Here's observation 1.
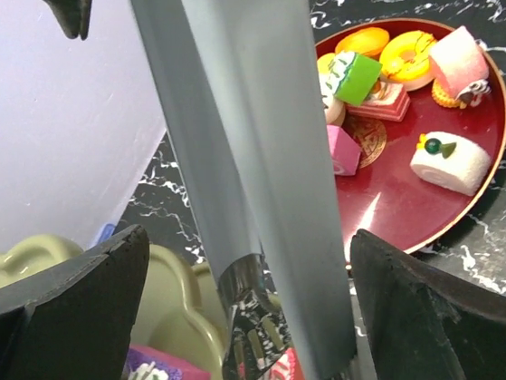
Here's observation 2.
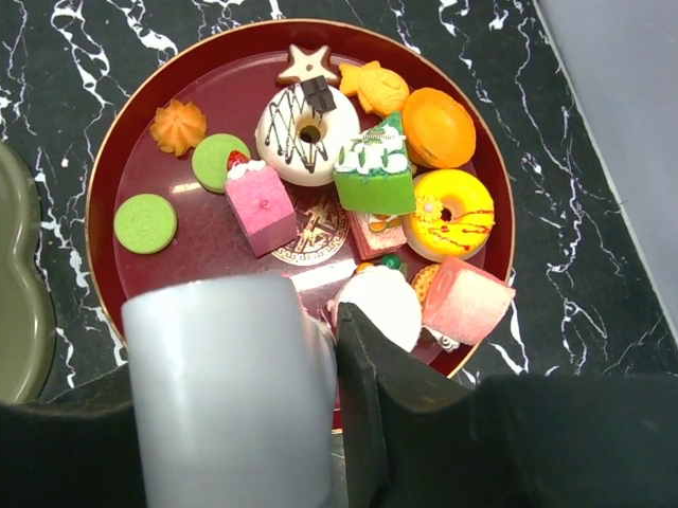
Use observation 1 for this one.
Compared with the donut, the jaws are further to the left in the image.
